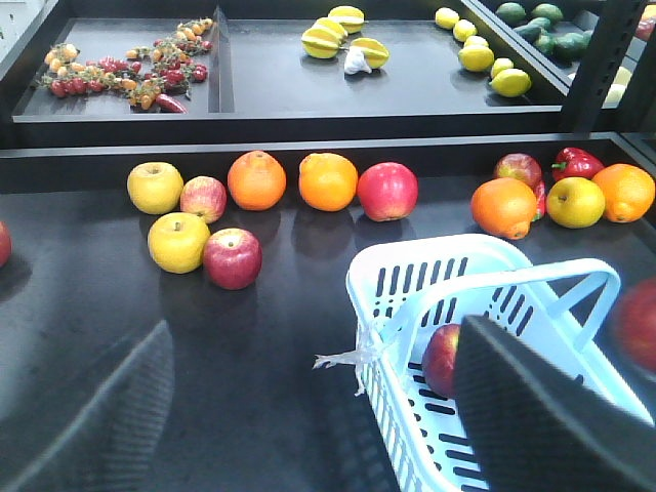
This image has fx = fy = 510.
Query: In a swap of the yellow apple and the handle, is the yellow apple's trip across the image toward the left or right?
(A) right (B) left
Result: (A)
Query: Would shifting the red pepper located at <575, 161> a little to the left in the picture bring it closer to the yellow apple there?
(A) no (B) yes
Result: (B)
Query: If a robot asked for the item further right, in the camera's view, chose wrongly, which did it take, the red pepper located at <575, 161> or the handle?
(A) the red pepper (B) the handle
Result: (B)
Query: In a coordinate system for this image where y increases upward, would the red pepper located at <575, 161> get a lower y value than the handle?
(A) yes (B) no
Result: (B)
